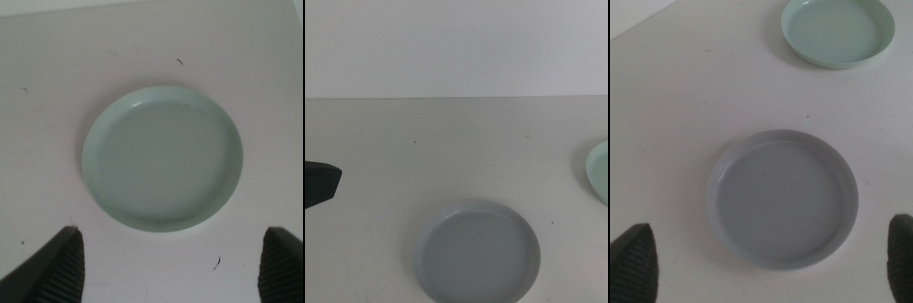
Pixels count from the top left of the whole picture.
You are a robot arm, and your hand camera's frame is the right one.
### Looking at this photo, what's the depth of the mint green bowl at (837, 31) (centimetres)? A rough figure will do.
69

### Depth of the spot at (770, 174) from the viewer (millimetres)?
513

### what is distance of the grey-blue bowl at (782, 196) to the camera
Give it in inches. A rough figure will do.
19

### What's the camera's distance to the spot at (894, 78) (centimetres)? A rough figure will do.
61

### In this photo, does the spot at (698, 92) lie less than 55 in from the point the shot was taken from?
Yes.

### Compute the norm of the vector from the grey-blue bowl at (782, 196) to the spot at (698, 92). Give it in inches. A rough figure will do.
10

